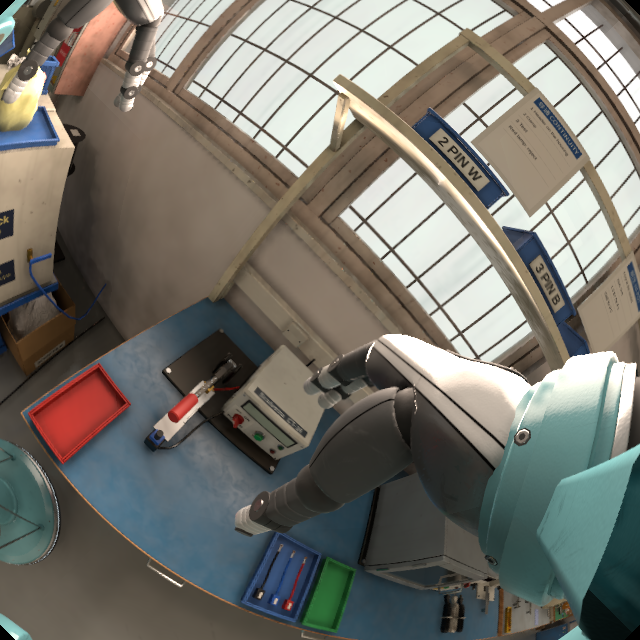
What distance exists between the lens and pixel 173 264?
925 mm

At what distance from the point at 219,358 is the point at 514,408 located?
0.748 meters

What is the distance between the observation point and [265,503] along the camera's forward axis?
97 millimetres

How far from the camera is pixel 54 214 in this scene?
45.5 cm

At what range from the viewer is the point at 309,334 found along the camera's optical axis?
32.21 inches

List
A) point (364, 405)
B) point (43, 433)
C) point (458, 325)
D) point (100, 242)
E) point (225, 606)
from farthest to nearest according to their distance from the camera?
point (458, 325) > point (100, 242) > point (225, 606) > point (43, 433) > point (364, 405)

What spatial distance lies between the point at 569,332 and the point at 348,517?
31.12 inches

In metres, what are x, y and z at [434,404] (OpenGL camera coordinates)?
(0.031, -0.023, -0.066)

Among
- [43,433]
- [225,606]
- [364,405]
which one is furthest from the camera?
[225,606]

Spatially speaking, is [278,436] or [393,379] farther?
[278,436]

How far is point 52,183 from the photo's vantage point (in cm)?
37.9

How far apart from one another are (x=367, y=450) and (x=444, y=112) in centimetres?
82.2

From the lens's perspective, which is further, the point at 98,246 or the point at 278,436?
the point at 98,246

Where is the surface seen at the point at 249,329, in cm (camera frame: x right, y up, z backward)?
(-24.3, -3.3, -89.5)

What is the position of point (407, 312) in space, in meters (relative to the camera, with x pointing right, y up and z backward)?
(0.261, 0.022, -0.767)

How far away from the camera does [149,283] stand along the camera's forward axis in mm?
1008

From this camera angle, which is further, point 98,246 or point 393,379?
point 98,246

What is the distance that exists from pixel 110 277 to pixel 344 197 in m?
1.252

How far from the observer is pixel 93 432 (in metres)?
0.348

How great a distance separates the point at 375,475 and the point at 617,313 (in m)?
0.956

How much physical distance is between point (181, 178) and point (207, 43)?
0.595 meters

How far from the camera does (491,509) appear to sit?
3.8cm

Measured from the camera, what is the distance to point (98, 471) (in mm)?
323
